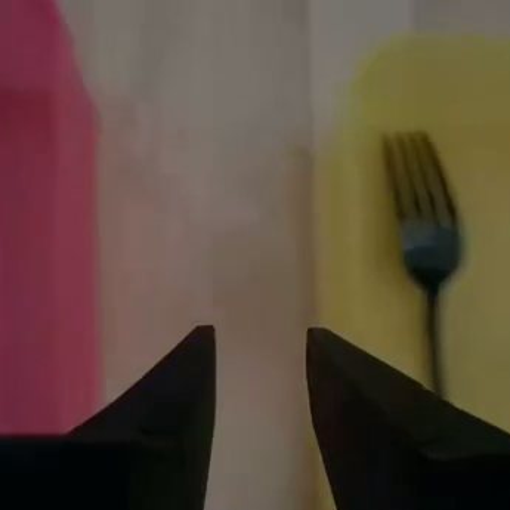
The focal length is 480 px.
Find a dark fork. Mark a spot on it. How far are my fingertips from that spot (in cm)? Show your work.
Where the fingertips would meet: at (272, 354), depth: about 11.0 cm
Dark fork: at (429, 228), depth: about 20.5 cm
Forward = object depth - fingertip depth = 20.5 - 11.0 = 9.5 cm
Right of the fingertips: about 7.7 cm
Down from the fingertips: about -3.7 cm
Total distance = sqrt(forward^2 + right^2 + down^2) = sqrt(9.5^2 + 7.7^2 + (-3.7)^2) = 12.8 cm
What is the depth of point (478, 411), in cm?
21.8
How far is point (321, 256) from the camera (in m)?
0.214
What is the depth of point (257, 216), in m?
0.214
